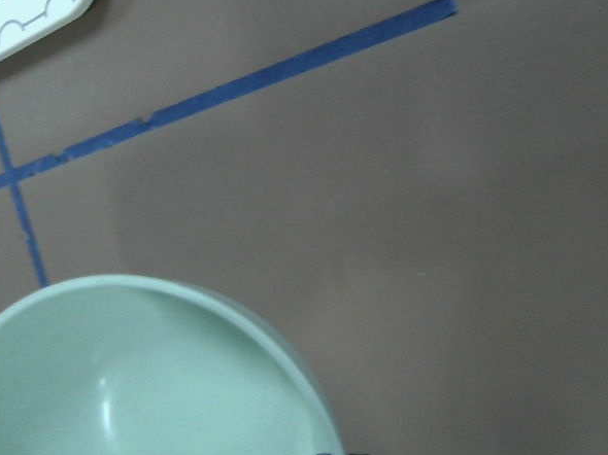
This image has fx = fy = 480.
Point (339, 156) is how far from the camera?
25.7 centimeters
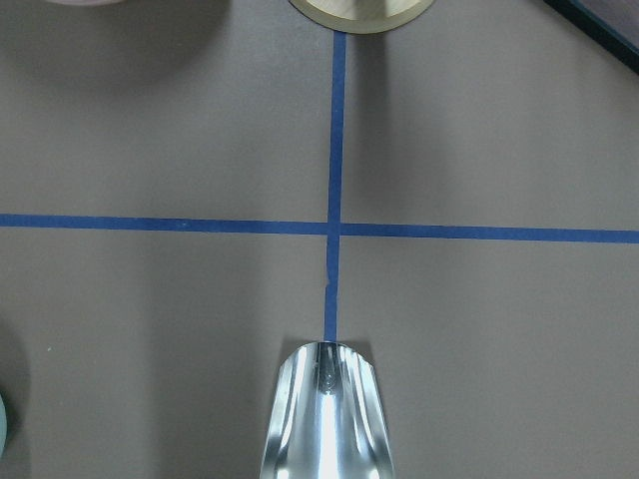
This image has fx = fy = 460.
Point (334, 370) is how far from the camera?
35.3 centimeters
